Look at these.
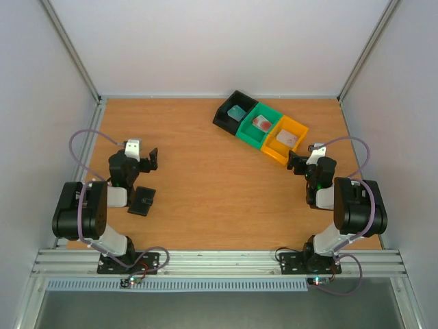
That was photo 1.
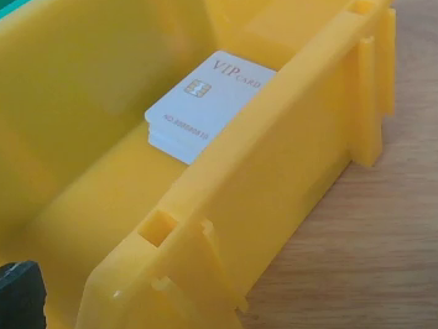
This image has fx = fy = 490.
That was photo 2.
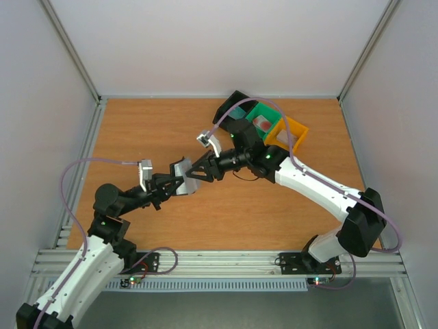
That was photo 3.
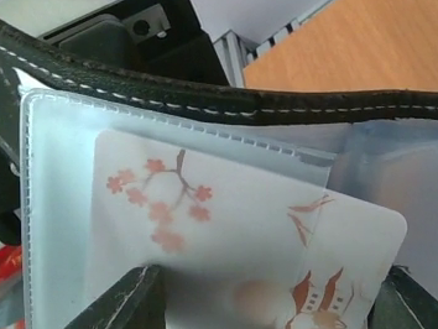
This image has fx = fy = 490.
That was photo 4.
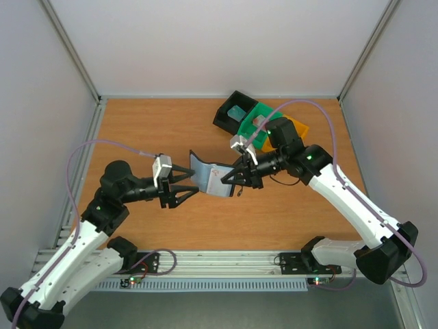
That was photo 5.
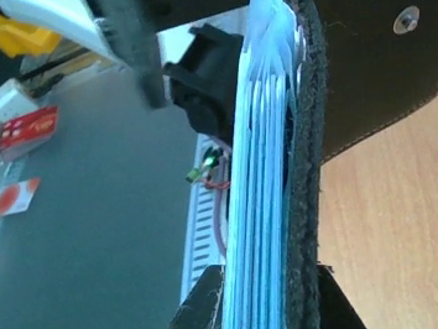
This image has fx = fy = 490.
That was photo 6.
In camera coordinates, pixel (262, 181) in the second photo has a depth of one hundred forty millimetres.
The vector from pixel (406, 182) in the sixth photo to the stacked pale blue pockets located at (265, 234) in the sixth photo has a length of four hundred five millimetres.
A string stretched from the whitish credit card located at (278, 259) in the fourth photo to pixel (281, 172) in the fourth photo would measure seventeen millimetres.
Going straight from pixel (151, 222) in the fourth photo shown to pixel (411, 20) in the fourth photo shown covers four hundred forty-four millimetres.
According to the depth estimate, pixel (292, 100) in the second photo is one hundred twenty-nine millimetres from the camera.
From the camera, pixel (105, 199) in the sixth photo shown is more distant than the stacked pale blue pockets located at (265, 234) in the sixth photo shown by five hundred eighty millimetres.
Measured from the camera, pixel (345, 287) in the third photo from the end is ninety millimetres away.
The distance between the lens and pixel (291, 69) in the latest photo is sixty-seven millimetres.
